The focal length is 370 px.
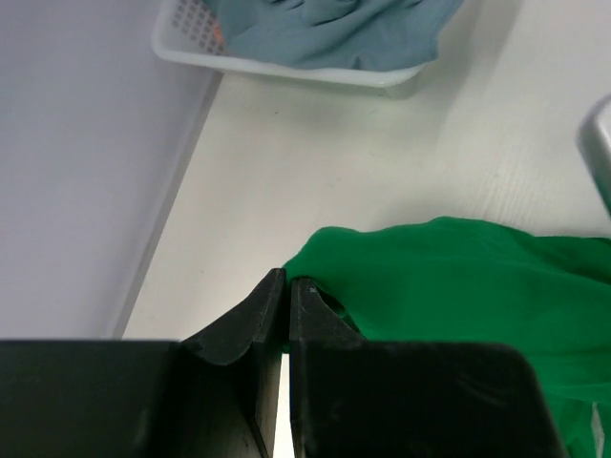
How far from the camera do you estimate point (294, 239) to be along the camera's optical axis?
44.6 cm

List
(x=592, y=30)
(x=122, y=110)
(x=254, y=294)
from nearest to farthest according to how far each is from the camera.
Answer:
(x=254, y=294) → (x=592, y=30) → (x=122, y=110)

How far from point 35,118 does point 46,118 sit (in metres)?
0.01

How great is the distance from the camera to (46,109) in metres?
0.40

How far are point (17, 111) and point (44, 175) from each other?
7.2 cm

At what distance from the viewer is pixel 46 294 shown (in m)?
0.47

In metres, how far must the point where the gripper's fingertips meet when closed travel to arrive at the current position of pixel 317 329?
0.07

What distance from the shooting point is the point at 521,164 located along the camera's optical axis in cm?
35.7

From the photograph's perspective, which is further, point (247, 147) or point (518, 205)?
point (247, 147)

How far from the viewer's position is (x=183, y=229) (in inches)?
20.50

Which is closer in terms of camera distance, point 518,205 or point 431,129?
point 518,205

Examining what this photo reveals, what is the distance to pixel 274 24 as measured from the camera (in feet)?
1.17

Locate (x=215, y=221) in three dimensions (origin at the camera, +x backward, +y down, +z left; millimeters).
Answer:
(-499, -18, 115)

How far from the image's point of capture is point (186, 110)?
54.6cm

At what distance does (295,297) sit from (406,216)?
309mm

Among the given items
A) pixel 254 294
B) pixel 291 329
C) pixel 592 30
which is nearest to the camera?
pixel 291 329

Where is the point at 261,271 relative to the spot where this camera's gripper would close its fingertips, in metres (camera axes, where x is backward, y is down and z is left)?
(-0.308, 0.028, 0.044)

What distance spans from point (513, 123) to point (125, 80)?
1.472ft

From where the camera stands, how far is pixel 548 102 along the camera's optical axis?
0.36 metres

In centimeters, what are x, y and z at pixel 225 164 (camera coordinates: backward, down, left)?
(-50.7, -9.6, 10.3)

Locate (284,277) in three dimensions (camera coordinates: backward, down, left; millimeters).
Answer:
(-132, 15, 6)

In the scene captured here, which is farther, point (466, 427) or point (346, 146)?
point (346, 146)

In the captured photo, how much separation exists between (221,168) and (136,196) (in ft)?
0.44

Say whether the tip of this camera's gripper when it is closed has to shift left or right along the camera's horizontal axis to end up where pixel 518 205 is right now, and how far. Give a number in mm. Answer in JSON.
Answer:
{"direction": "right", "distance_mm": 213}

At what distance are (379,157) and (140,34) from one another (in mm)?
331

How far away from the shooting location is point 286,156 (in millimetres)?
468

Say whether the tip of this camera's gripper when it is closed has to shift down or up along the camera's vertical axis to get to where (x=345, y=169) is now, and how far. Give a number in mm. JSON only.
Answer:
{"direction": "up", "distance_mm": 93}
